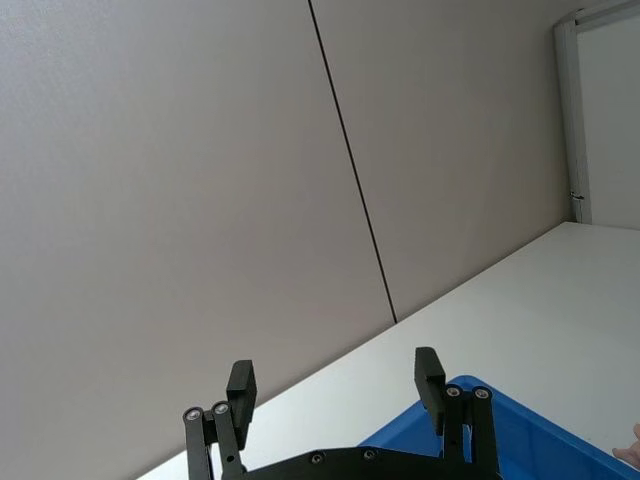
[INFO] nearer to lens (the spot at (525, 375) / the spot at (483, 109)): The spot at (525, 375).
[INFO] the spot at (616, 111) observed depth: 60.4 cm.
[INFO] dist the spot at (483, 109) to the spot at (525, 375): 40.2 cm.
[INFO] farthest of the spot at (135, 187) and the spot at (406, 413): The spot at (135, 187).
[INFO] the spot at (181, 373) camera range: 46.9 cm.
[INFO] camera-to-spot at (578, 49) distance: 61.8 cm.
